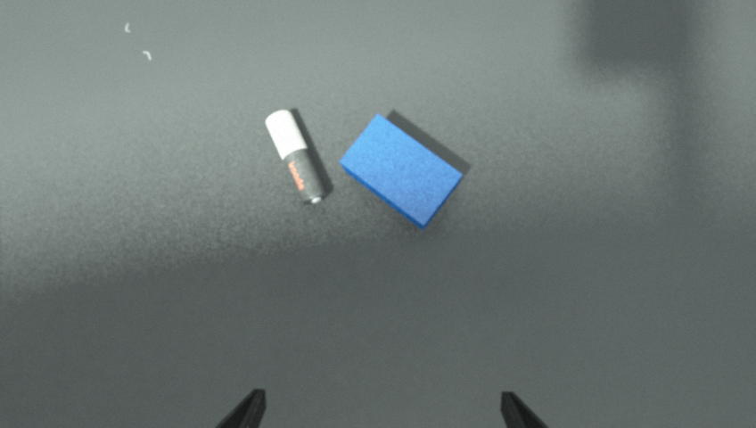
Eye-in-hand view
<question>How far up or down in the gripper frame must the TCP shift to be aligned with the battery?
[A] down by 0.080 m
[B] up by 0.080 m</question>
<answer>B</answer>
<question>How far should I advance the hand so its fingertips are level with the block?
[A] 0.117 m
[B] 0.043 m
[C] 0.071 m
[D] 0.194 m</question>
<answer>C</answer>
<question>How much further along its pointing direction must the tool tip go to reach the level of the battery?
[A] 0.085 m
[B] 0.248 m
[C] 0.049 m
[D] 0.145 m</question>
<answer>A</answer>
<question>Is the battery to your left, gripper-wise?
[A] No
[B] Yes</question>
<answer>B</answer>
<question>How far ahead along the tool axis is the spot at (x=566, y=317) from the TCP?
[A] 0.141 m
[B] 0.038 m
[C] 0.091 m
[D] 0.059 m</question>
<answer>D</answer>
<question>my fingertips and the spot at (x=676, y=93), less than 0.3 m apart?
[A] Yes
[B] No</question>
<answer>A</answer>
<question>How far away from the viewer does the spot at (x=6, y=26) sit?
[A] 0.439 m
[B] 0.272 m</question>
<answer>B</answer>
<question>lateral delta fingertips to the block
Answer in m.</question>
<answer>right by 0.008 m</answer>
